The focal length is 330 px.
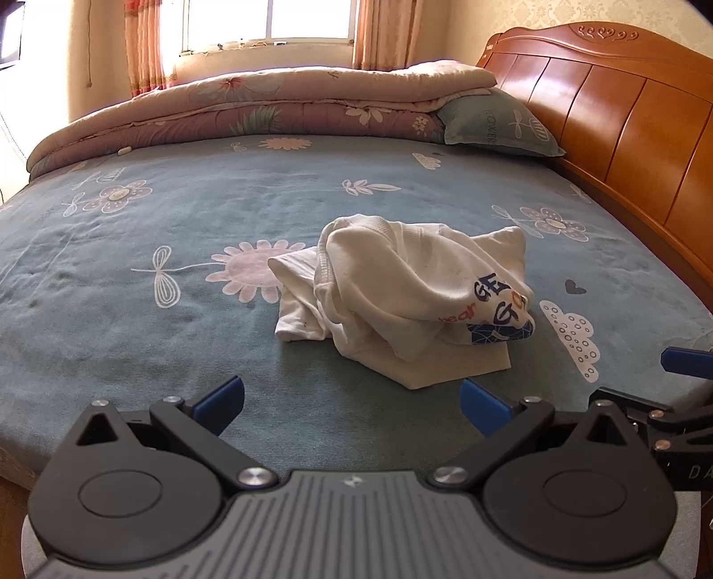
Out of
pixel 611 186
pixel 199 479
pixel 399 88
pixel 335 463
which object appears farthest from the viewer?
pixel 399 88

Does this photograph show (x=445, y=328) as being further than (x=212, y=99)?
No

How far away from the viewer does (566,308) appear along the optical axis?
384mm

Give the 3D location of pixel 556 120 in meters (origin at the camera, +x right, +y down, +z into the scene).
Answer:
(0.738, -0.653, 0.903)

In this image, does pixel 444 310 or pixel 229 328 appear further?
pixel 229 328

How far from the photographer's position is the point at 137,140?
0.87 meters

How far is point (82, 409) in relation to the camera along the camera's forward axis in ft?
0.74

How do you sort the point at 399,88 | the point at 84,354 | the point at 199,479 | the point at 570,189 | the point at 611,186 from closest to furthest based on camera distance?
the point at 199,479 → the point at 84,354 → the point at 611,186 → the point at 570,189 → the point at 399,88

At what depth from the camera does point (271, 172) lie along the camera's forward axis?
26.49 inches

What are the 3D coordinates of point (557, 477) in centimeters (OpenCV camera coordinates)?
(4.3, 3.7, 5.3)

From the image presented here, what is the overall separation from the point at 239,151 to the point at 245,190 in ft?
0.98

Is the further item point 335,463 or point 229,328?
point 229,328

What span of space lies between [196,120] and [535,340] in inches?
43.68

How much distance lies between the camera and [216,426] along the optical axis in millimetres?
111

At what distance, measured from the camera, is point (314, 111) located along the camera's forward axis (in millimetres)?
933

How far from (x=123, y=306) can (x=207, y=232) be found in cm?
18.2

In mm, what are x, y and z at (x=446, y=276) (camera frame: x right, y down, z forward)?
(76, -20, 262)

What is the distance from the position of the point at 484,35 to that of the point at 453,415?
2.27 metres

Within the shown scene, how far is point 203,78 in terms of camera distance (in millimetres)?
1948

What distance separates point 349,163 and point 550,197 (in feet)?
1.72

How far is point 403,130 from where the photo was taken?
976mm

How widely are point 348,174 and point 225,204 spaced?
0.893 feet

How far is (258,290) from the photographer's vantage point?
0.37 metres
